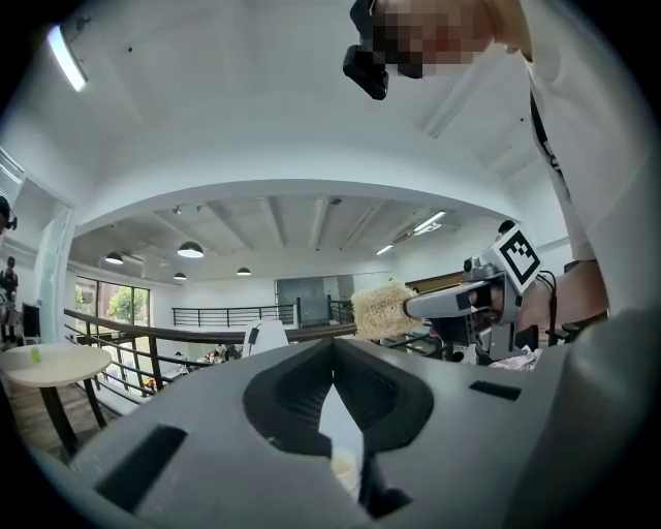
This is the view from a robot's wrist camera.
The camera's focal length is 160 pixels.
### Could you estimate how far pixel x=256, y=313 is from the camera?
5.93 m

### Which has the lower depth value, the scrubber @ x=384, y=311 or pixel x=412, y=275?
the scrubber @ x=384, y=311

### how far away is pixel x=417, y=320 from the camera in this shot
0.18 m

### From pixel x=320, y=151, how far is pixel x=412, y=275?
6.27 m

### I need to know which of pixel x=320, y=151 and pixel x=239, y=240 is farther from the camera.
pixel x=239, y=240

